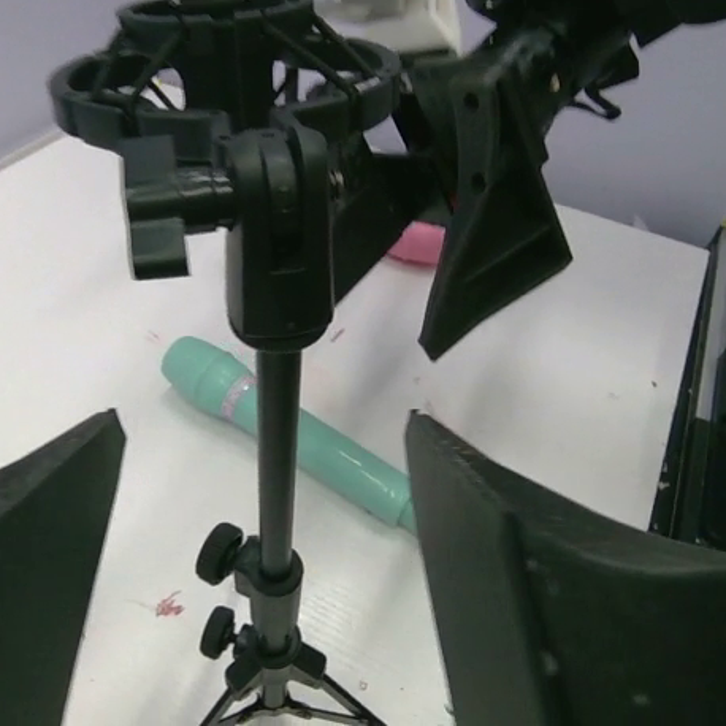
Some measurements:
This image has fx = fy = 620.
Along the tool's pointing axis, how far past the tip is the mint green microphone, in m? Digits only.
0.183
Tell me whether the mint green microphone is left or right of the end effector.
left
